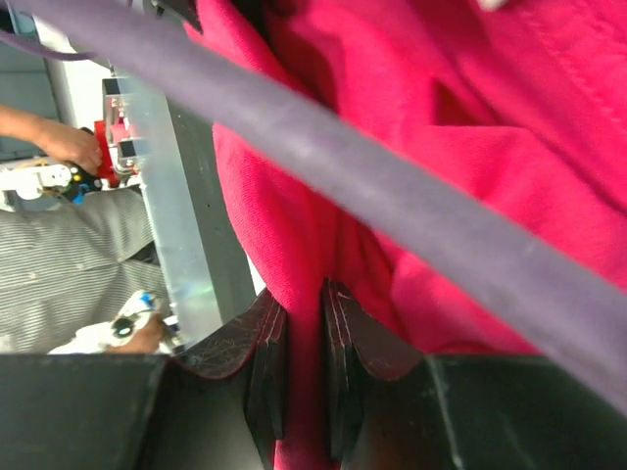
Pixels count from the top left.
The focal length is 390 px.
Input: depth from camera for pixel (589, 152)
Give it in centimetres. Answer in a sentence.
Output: It's about 9.7 centimetres away.
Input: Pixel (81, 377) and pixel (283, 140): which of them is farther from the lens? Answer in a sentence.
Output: Pixel (283, 140) is the more distant one.
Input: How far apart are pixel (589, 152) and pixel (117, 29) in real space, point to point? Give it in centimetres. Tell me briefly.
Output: 14.4 centimetres
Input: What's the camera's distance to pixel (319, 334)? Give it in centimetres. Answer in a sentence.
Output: It's 11.6 centimetres away.
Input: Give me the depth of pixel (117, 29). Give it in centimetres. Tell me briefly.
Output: Estimated at 12.4 centimetres.
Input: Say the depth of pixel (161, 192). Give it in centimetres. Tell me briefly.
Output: About 59.0 centimetres.
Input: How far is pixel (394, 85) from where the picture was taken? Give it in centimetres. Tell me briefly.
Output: Around 13.4 centimetres.
